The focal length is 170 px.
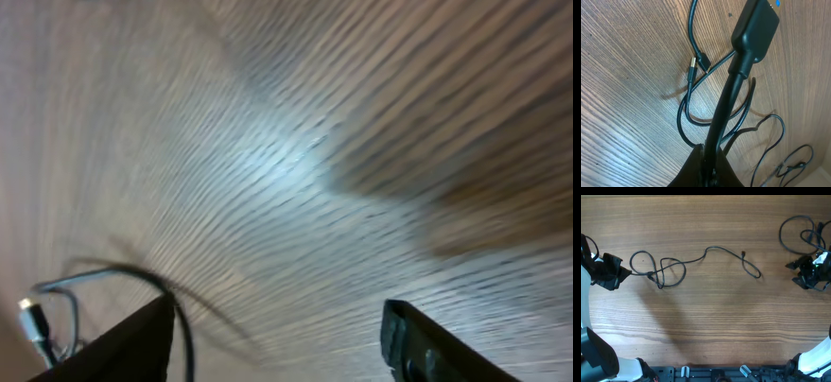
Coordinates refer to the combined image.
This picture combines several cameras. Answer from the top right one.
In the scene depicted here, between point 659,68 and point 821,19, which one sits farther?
point 821,19

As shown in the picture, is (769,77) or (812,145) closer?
(769,77)

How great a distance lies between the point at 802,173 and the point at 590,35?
1.020 meters

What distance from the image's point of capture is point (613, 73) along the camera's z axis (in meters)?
0.188

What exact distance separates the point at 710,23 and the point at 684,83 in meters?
0.085

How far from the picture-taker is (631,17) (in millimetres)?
167

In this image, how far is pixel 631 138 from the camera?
0.248 meters

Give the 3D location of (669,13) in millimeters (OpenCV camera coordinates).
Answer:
(-39, -86, 180)

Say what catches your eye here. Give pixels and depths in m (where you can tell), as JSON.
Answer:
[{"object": "large plug", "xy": [755, 26], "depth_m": 0.081}, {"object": "held cord", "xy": [723, 104]}]

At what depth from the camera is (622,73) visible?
0.193m

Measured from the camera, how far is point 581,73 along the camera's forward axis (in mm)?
175

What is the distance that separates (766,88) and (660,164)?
24.6 cm

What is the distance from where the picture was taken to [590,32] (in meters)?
0.160

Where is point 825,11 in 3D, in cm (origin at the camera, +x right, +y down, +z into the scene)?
(20.6, -14.2, 28.5)

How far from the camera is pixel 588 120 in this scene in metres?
0.205

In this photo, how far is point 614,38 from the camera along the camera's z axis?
0.171m

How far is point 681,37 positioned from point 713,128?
14.7cm

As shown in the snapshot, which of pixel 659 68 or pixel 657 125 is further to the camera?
pixel 657 125
